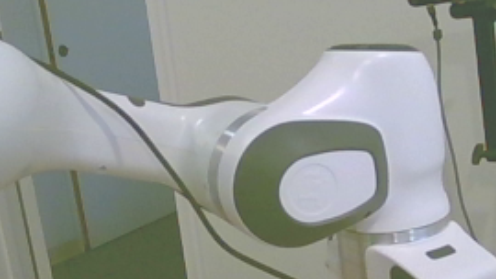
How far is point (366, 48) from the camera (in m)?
0.492
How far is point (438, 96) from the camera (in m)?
0.511
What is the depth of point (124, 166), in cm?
54.7
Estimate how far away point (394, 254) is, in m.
0.512
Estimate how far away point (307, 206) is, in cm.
46.8
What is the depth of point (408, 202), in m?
0.512
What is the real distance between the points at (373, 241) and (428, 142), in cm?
8.0
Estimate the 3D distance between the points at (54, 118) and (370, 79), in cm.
21.2
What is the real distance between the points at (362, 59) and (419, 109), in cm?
5.2
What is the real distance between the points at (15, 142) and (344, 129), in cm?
20.6
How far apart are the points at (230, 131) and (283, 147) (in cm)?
5.5
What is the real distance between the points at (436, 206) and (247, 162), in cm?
15.0
